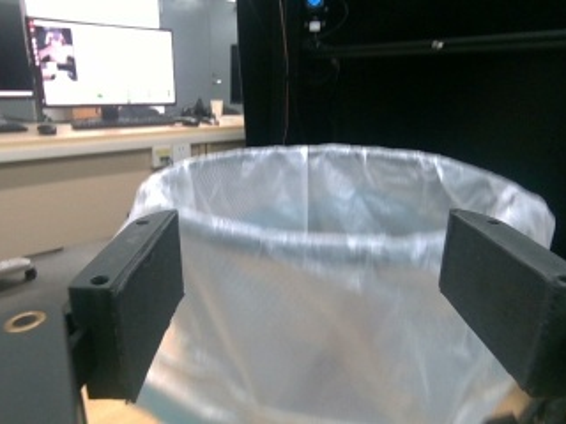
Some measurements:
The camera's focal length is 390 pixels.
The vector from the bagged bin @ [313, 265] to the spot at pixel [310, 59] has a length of 134 cm.
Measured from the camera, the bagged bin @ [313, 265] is 14 cm away.
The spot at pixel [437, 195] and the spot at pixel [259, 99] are 118 cm apart.
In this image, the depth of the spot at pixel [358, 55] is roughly 128 cm.
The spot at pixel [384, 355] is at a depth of 16 cm.
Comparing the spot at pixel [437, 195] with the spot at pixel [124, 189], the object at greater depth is the spot at pixel [124, 189].
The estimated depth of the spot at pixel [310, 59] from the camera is 136 cm.
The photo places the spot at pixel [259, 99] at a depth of 138 cm.
